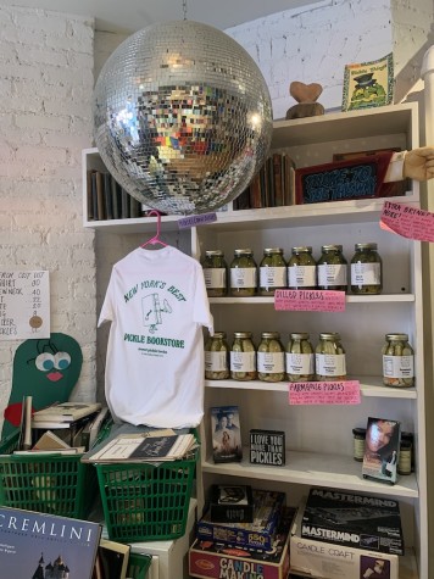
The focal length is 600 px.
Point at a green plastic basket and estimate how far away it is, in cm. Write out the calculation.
Position in the image: (146, 499)
Edge pixels: (104, 512), (192, 484)
Size in the image = √((192 - 104)² + (512 - 484)²) = 92 px
Actual size ≈ 30.1 cm
Depth = focal length · actual size / size in the image = 600 · 30.1 / 92 = 196.3 cm
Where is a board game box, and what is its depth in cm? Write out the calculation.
Position in the image: (354, 521)
Edge pixels: (305, 510), (401, 532)
Size in the image = √((401 - 305)² + (532 - 510)²) = 98 px
Actual size ≈ 34.2 cm
Depth = focal length · actual size / size in the image = 600 · 34.2 / 98 = 209.4 cm
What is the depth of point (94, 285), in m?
2.502
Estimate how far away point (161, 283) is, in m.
2.249
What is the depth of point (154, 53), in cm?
126.2
